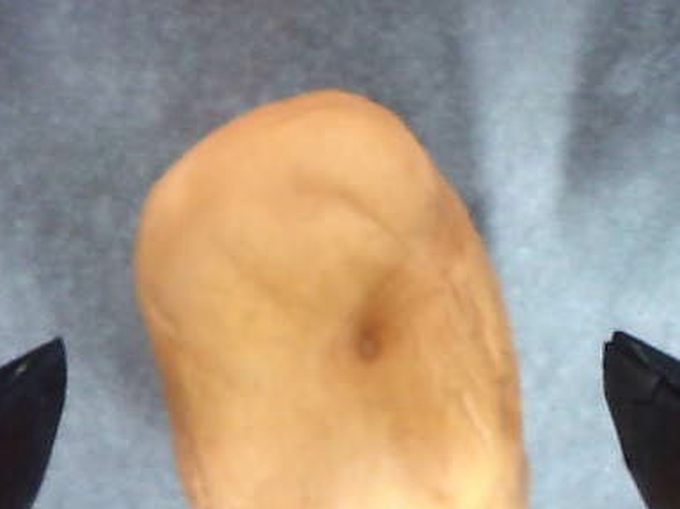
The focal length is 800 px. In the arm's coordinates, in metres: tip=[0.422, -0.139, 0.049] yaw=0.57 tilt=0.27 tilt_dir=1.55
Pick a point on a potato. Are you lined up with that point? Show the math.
Potato: at (338, 348)
Going straight down, the gripper lands at: (338, 363)
Offset right in the picture ≈ -0.003 m
Offset up in the picture ≈ 0.009 m
Picture right, in the arm's axes = (cos(yaw), sin(yaw)) = (cos(0.57), sin(0.57)) = (0.842, 0.540)
Picture up, in the arm's axes = (-sin(yaw), cos(yaw)) = (-0.540, 0.842)
Move = offset right × picture right + offset up × picture up = -0.003 × (0.842, 0.540) + 0.009 × (-0.540, 0.842) = (-0.007, 0.006) m
New position = tip + move = (0.422, -0.139) + (-0.007, 0.006) = (0.415, -0.133) m
Distance to move = √((-0.007)² + 0.006²) = 0.009 m
Lined up (within 0.02 m)? 0.009 < 0.02, so yes
